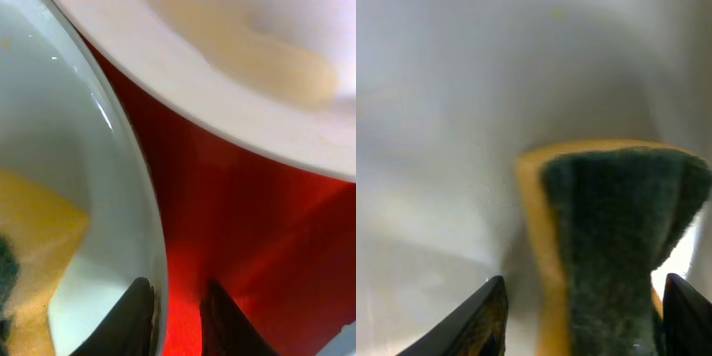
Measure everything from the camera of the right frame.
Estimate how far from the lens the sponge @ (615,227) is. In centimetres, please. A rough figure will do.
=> 8 centimetres
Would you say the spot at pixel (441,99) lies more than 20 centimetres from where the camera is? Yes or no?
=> no
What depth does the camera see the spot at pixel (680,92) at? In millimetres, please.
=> 107 millimetres
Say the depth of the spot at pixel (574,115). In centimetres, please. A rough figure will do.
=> 10 centimetres
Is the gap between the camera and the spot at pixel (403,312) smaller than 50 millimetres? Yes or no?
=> no
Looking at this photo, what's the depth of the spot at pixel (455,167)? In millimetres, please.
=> 97 millimetres
